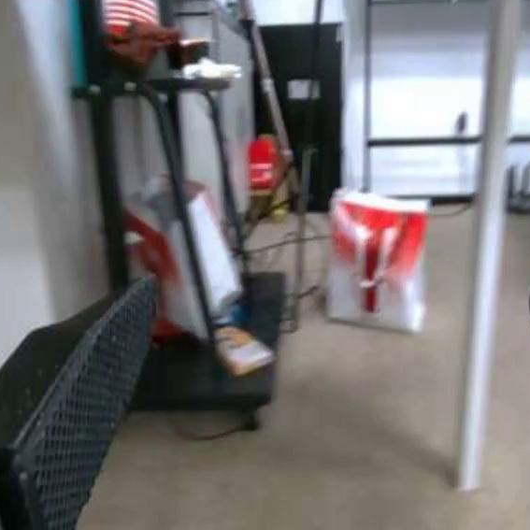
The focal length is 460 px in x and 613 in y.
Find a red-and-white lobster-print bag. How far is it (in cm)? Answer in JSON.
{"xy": [378, 232], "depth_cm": 134.4}
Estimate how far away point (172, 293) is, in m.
1.107
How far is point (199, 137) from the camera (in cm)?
183.9
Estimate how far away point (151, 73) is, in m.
0.944
